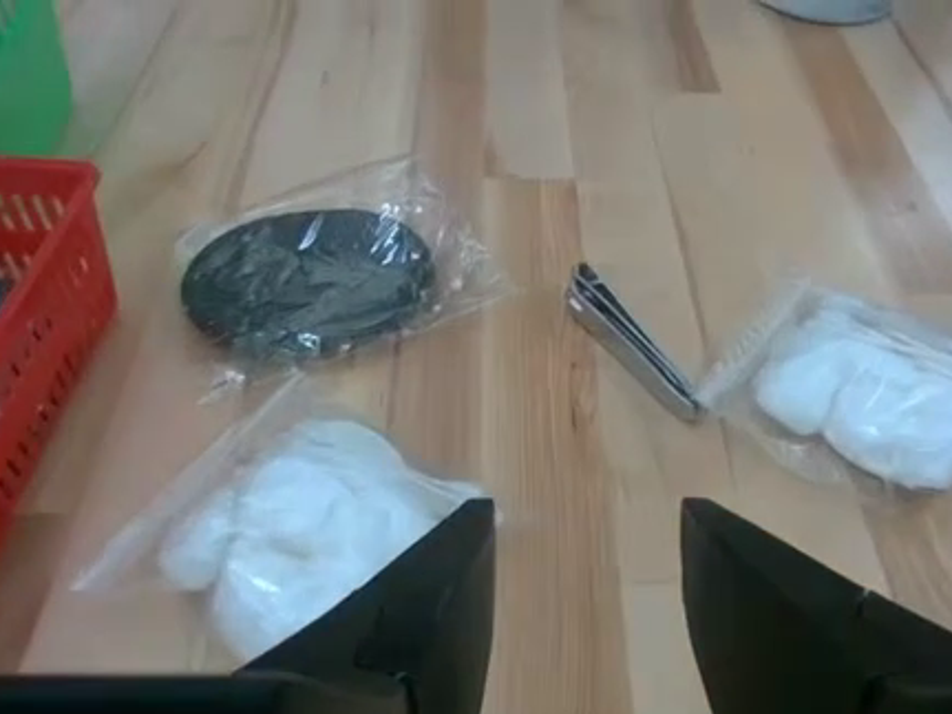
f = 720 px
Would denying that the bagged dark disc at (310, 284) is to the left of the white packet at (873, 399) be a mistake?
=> yes
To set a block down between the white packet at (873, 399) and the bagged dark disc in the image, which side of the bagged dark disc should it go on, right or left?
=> right
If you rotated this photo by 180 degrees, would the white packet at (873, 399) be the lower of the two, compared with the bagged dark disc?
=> no
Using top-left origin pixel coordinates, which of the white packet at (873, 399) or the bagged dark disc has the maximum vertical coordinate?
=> the white packet
